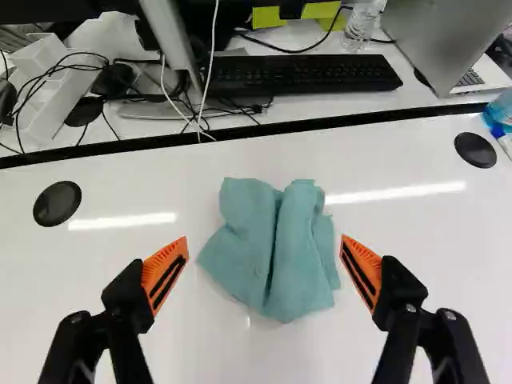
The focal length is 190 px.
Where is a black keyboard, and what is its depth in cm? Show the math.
Position in the image: (300, 75)
Opposite edges: (212, 77), (396, 74)
Apparent size = sqrt((396 - 212)^2 + (77 - 74)^2) = 184 px
Physical size ≈ 41.7 cm
Depth = focal length * physical size / apparent size = 190 * 41.7 / 184 = 43.1 cm
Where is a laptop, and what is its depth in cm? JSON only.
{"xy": [448, 41], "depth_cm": 37.4}
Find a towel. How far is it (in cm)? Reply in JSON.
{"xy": [277, 256], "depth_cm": 28.0}
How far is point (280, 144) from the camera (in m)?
0.391
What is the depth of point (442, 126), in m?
0.409
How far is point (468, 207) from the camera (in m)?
0.339
